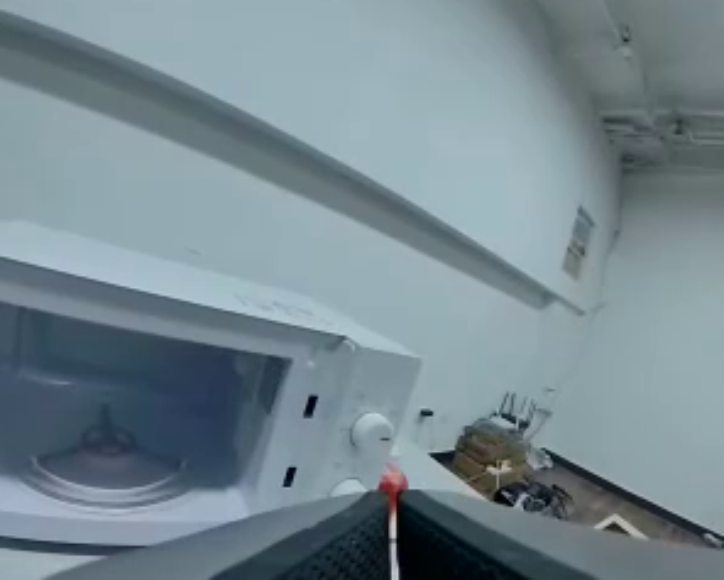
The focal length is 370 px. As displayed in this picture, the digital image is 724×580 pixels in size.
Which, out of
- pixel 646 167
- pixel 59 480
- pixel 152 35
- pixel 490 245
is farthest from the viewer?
pixel 646 167

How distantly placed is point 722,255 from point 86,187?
4116mm

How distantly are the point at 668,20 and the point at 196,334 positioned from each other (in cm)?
306.9

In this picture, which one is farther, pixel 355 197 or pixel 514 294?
pixel 514 294

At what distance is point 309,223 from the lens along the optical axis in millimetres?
1538

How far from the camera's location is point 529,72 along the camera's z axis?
1.96 meters

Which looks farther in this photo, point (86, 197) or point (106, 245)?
point (86, 197)

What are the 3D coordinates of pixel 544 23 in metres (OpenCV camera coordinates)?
(1.145, -1.758, 1.962)

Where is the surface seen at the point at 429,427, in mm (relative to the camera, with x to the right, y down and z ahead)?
(424, 876, 2228)

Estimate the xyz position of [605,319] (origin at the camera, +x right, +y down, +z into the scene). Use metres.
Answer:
(2.286, 0.255, 3.051)

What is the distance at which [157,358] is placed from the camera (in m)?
0.51

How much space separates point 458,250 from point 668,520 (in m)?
2.85

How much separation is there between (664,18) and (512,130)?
1379 mm

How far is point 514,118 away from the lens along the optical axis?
1947 millimetres

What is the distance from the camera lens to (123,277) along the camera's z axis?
26.6 centimetres

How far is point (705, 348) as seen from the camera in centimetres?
228.9

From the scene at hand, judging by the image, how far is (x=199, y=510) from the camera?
319mm

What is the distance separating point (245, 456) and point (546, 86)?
8.639 ft

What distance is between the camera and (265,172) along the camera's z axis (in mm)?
1390

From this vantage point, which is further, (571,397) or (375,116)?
(571,397)

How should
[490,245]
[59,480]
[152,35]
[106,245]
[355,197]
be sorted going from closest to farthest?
[59,480]
[106,245]
[152,35]
[355,197]
[490,245]

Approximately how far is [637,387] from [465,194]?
243.1 cm

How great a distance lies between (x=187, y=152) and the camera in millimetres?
1215
